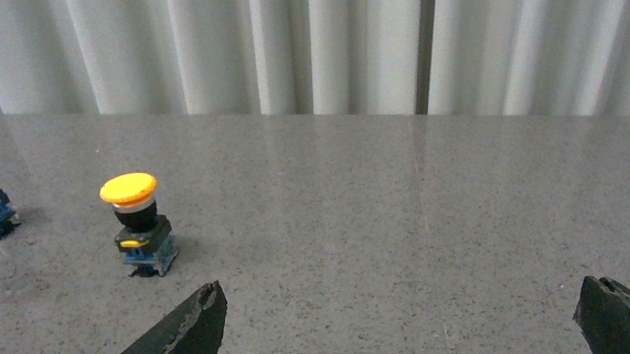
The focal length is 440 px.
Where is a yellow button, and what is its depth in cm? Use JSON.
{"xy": [130, 189], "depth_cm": 31.7}
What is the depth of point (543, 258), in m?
0.37
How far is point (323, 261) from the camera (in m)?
0.36
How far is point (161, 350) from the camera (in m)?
0.07
